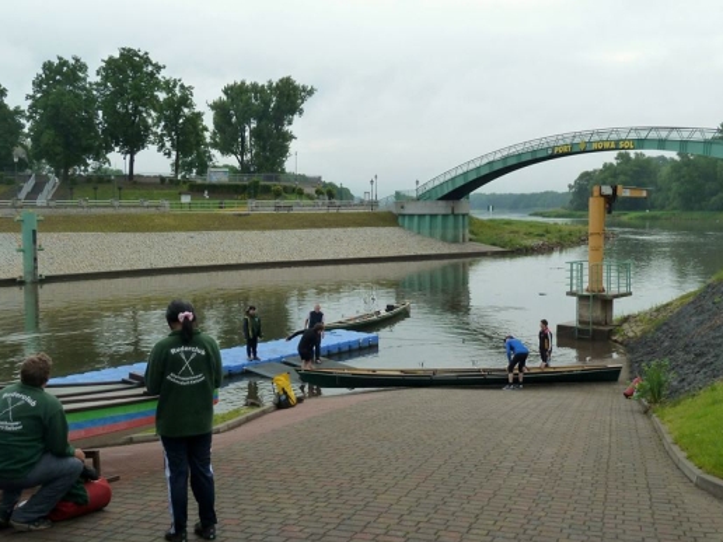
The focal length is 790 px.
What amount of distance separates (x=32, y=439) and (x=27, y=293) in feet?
129

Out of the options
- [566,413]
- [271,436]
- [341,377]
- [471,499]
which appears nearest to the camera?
[471,499]

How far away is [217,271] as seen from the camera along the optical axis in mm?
56538

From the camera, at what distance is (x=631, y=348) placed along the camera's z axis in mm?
27891

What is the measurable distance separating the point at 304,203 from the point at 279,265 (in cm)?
1930

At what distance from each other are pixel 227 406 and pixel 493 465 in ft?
32.8

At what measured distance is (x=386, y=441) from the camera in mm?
11019

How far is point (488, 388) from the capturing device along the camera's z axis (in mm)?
20350

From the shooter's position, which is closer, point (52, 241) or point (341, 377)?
point (341, 377)

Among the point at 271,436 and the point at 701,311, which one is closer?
the point at 271,436

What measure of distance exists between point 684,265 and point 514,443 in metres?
51.6

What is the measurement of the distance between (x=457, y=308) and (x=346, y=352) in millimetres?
12803

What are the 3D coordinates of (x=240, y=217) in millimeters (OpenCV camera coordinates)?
(-10561, -4637, 68622)

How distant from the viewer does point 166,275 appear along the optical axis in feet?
175

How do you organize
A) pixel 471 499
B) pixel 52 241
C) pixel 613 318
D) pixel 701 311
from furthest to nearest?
pixel 52 241 > pixel 613 318 > pixel 701 311 > pixel 471 499

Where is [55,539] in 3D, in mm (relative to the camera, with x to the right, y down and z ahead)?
(-2478, 2177, 6366)

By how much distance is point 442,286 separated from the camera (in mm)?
48448

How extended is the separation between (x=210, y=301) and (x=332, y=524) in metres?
33.3

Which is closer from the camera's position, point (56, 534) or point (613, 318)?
point (56, 534)

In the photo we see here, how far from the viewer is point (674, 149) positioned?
5046 cm

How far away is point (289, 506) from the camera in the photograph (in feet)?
24.6

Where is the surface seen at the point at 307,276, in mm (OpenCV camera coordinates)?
(-3625, 379, 52887)

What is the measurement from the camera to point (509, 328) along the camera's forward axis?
32718 millimetres
